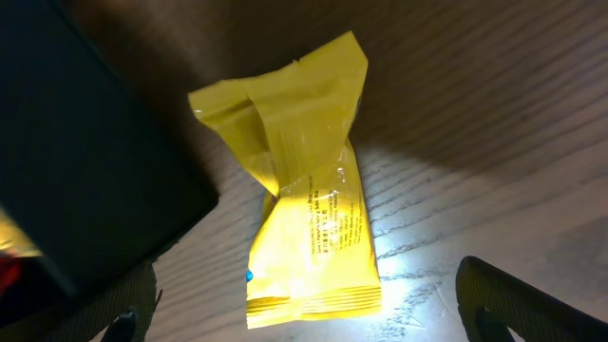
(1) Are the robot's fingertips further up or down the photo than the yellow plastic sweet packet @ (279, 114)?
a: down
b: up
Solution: a
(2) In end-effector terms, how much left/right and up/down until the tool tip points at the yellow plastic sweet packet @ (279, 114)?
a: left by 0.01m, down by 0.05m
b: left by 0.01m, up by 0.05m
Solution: b
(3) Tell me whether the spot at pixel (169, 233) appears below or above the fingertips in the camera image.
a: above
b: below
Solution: a
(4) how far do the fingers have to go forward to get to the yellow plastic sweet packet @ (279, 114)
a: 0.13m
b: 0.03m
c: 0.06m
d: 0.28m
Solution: b
